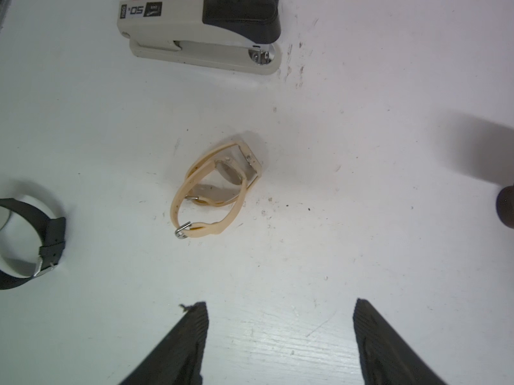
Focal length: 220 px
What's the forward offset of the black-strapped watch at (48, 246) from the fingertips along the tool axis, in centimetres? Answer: Roughly 8.0cm
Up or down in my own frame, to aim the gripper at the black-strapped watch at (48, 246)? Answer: Down
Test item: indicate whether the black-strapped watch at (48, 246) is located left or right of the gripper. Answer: Left
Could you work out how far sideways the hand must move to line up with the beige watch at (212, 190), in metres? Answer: Left 0.072m
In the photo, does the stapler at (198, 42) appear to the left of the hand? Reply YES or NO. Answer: YES
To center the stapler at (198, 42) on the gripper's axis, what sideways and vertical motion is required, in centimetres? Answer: Left 8.6cm; up 11.4cm
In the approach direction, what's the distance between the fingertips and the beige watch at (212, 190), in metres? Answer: Roughly 0.136m
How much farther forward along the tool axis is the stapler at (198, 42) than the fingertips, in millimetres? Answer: Roughly 198mm
